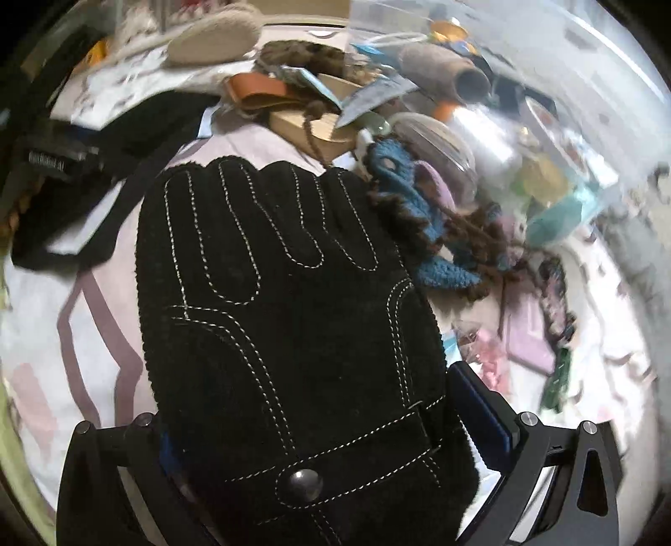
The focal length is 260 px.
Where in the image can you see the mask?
(159, 122)

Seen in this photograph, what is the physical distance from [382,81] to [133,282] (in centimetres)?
23.7

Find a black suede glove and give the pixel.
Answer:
(285, 294)

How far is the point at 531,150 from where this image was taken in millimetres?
146

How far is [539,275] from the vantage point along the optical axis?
17.0 centimetres

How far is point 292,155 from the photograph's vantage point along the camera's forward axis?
0.634ft

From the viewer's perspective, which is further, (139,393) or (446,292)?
(446,292)

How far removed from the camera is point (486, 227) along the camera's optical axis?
0.527ft

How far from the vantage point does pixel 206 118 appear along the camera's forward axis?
19.5cm

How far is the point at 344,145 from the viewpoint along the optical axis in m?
0.181

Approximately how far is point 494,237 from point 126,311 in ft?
0.794

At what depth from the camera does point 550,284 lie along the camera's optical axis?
17.3cm

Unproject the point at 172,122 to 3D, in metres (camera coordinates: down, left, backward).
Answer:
(-0.165, 0.164, -0.178)

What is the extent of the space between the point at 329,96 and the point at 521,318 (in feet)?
0.820

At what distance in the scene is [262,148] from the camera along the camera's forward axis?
19.4cm

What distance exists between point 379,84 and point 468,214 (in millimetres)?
130

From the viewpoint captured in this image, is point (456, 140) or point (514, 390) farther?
point (456, 140)

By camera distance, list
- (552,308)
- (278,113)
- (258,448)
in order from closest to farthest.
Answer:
(258,448), (552,308), (278,113)

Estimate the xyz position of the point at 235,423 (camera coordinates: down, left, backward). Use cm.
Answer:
(4.1, 3.1, -6.6)
